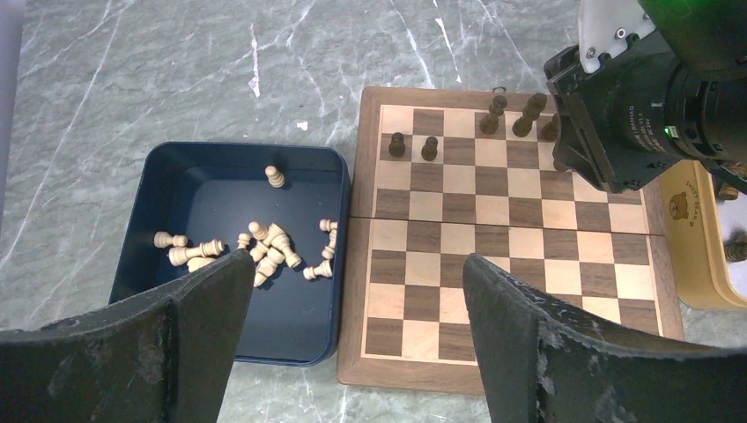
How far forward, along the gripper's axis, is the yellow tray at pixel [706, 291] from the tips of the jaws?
7.1 cm
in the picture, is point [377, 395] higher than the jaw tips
No
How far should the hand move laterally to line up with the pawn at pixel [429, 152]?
Right: 5.8 cm
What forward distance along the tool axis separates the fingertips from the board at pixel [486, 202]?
15.3 cm
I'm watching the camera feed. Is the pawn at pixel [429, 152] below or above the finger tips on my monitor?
Above
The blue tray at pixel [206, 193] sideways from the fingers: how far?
Left: 16.7 cm
